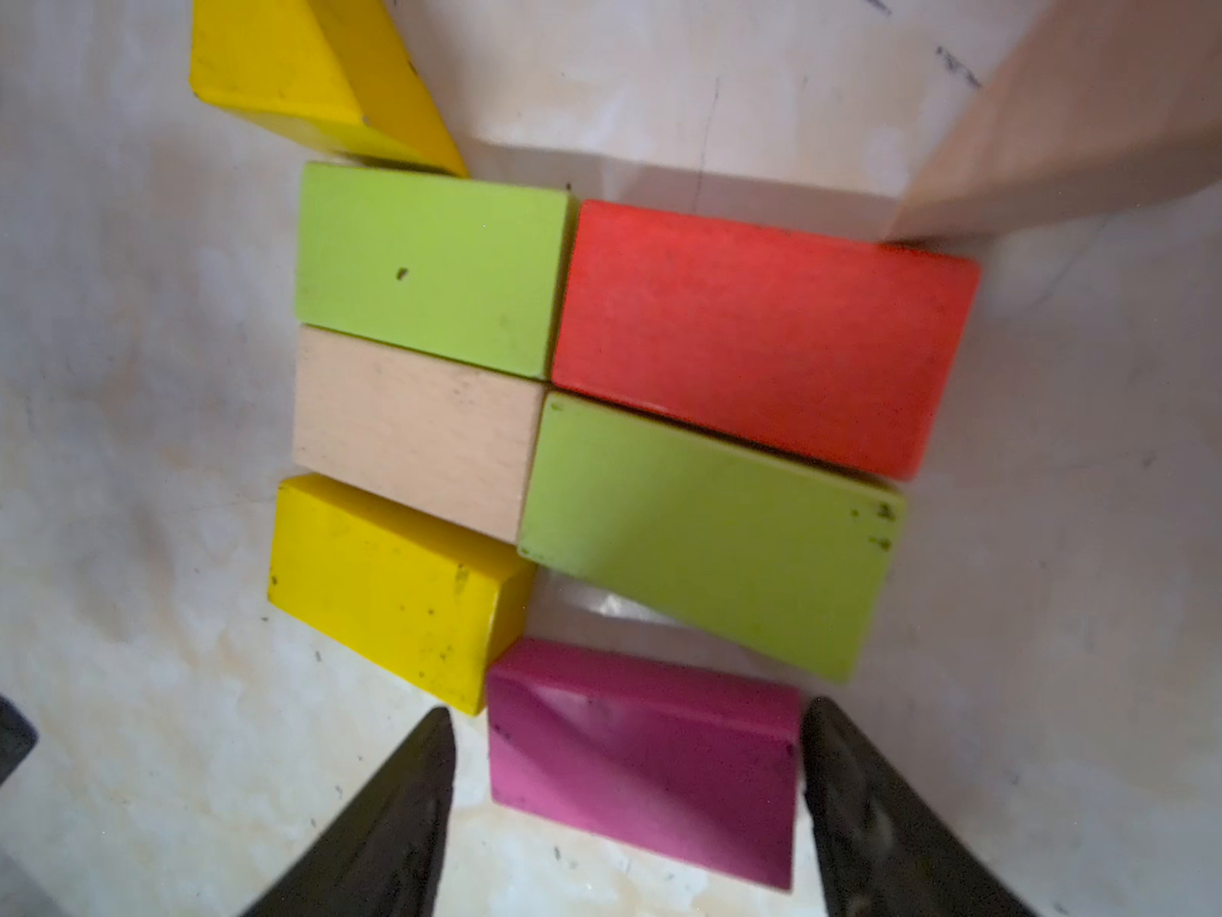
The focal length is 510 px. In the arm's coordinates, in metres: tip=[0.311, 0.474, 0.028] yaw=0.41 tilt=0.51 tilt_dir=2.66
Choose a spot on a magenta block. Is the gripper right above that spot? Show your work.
Magenta block: at (647, 753)
Spot straight below the gripper: (621, 743)
Error right in the image ≈ 0.005 m
Error up in the image ≈ -0.001 m
Image right, in the arm's axes = (cos(yaw), sin(yaw)) = (cos(0.41), sin(0.41)) = (0.917, 0.399)
Image up, in the arm's axes = (-sin(yaw), cos(yaw)) = (-0.399, 0.917)
Move = error right × image right + error up × image up = 0.005 × (0.917, 0.399) + (-0.001) × (-0.399, 0.917) = (0.005, 0.001) m
New position = tip + move = (0.311, 0.474) + (0.005, 0.001) = (0.316, 0.475) m
Length of the move = √(0.005² + 0.001²) = 0.005 m
Lined up (within 0.02 m)? 0.005 < 0.02, so yes
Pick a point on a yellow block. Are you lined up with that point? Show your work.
Yellow block: at (387, 578)
Spot straight below the gripper: (621, 743)
Error right in the image ≈ -0.053 m
Error up in the image ≈ 0.024 m
Image right, in the arm's axes = (cos(yaw), sin(yaw)) = (cos(0.41), sin(0.41)) = (0.917, 0.399)
Image up, in the arm's axes = (-sin(yaw), cos(yaw)) = (-0.399, 0.917)
Move = error right × image right + error up × image up = -0.053 × (0.917, 0.399) + 0.024 × (-0.399, 0.917) = (-0.058, 0.001) m
New position = tip + move = (0.311, 0.474) + (-0.058, 0.001) = (0.253, 0.475) m
Length of the move = √((-0.058)² + 0.001²) = 0.058 m
Lined up (within 0.02 m)? 0.058 ≥ 0.02, so no
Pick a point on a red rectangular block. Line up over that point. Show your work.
Red rectangular block: at (784, 338)
Spot straight below the gripper: (621, 743)
Error right in the image ≈ 0.027 m
Error up in the image ≈ 0.068 m
Image right, in the arm's axes = (cos(yaw), sin(yaw)) = (cos(0.41), sin(0.41)) = (0.917, 0.399)
Image up, in the arm's axes = (-sin(yaw), cos(yaw)) = (-0.399, 0.917)
Move = error right × image right + error up × image up = 0.027 × (0.917, 0.399) + 0.068 × (-0.399, 0.917) = (-0.002, 0.073) m
New position = tip + move = (0.311, 0.474) + (-0.002, 0.073) = (0.309, 0.547) m
Length of the move = √((-0.002)² + 0.073²) = 0.073 m
Already lined up (within 0.02 m)? 0.073 ≥ 0.02, so no
